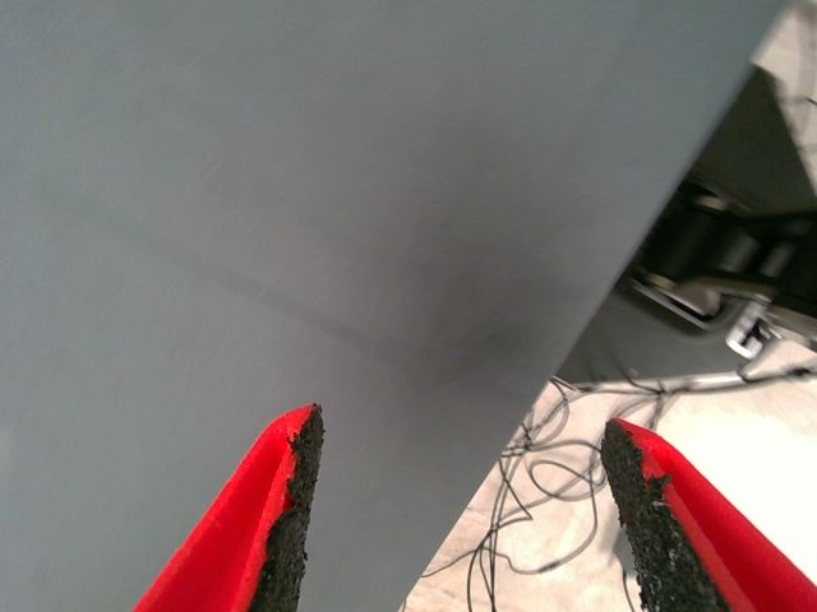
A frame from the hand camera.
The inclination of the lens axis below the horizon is 76°.
